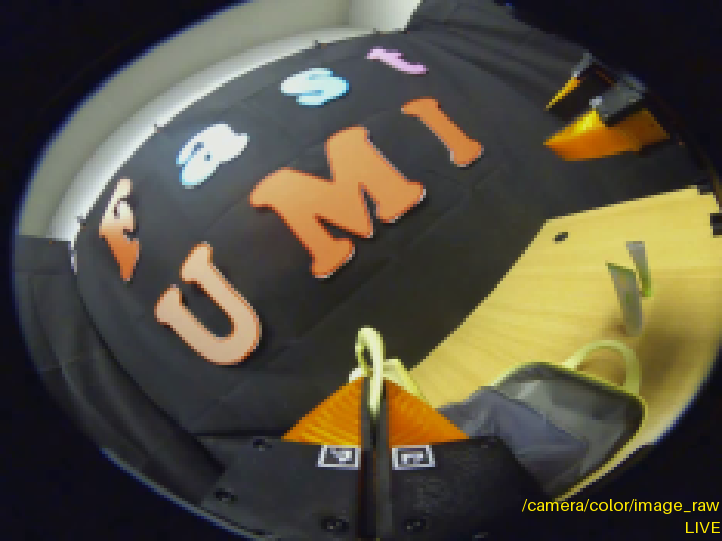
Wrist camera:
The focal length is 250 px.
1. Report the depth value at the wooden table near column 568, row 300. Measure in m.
0.415 meters
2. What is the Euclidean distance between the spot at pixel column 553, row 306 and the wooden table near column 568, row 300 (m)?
0.048 meters
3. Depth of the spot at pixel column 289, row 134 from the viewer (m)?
0.585 meters
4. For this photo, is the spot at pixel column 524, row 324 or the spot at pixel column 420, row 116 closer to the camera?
the spot at pixel column 524, row 324
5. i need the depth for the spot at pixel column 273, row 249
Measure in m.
0.602 meters
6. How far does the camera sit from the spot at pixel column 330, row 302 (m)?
0.637 meters
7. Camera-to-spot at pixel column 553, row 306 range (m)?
0.452 meters
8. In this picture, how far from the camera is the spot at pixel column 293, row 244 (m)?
0.610 meters
